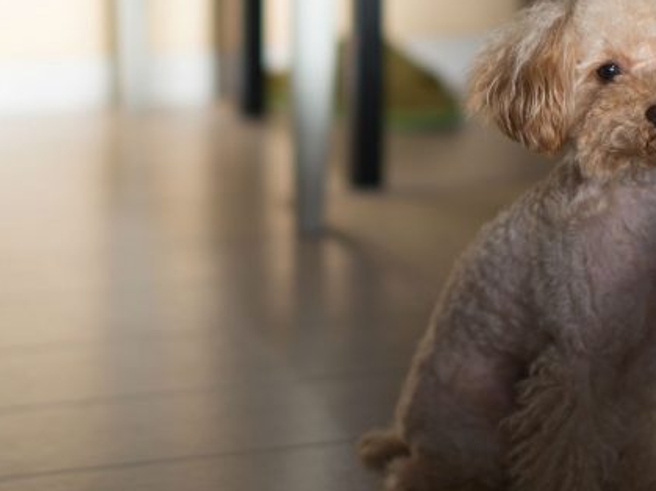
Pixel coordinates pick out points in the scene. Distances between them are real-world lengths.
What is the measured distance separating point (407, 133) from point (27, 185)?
65cm

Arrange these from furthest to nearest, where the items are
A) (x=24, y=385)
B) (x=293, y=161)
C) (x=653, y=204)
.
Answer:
(x=293, y=161), (x=24, y=385), (x=653, y=204)

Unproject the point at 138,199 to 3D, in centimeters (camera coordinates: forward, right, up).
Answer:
(293, -26, 6)

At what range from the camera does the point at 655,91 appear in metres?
1.63

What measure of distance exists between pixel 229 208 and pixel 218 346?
593mm

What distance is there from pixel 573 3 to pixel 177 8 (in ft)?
6.39

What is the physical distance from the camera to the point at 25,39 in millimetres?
3459

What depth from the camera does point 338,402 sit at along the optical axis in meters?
2.12

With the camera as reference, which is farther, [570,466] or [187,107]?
[187,107]

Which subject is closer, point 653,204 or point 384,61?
point 653,204

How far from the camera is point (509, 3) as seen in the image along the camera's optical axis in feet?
11.9

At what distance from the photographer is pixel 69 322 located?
7.86 ft

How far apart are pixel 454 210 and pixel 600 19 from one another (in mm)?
1247

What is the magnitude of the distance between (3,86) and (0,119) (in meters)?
0.06

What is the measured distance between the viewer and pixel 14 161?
314cm

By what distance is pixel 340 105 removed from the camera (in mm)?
3394

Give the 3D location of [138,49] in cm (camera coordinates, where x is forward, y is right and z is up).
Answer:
(345, -30, 31)

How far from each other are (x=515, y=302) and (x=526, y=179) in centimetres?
131

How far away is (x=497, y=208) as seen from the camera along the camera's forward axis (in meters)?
2.88

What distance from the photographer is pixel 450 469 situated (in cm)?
181

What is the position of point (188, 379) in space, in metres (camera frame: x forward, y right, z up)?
(2.20, -0.14, -0.14)

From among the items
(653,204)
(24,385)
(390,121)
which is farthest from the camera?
(390,121)

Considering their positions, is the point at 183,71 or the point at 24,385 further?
the point at 183,71
